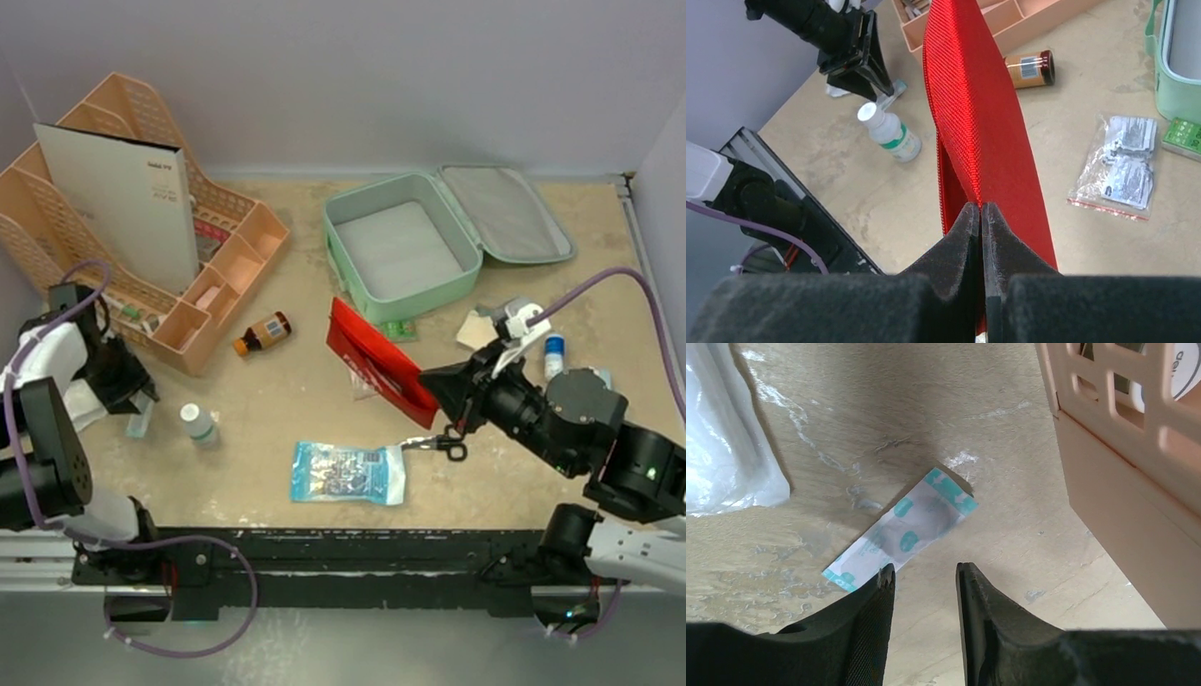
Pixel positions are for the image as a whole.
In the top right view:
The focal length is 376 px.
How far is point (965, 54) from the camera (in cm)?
17.1
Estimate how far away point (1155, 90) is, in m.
0.44
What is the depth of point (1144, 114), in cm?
44.9
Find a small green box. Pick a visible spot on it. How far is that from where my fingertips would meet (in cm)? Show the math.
Where the fingertips would meet: at (980, 209), depth ≈ 15.0 cm
Small green box: at (1195, 139), depth ≈ 39.5 cm
Forward = object depth - fingertip depth = 39.5 - 15.0 = 24.5 cm
Right of the fingertips ≈ 22.6 cm
Down from the fingertips ≈ -4.9 cm
Total distance = √(forward² + right² + down²) = √(24.5² + 22.6² + (-4.9)²) = 33.7 cm
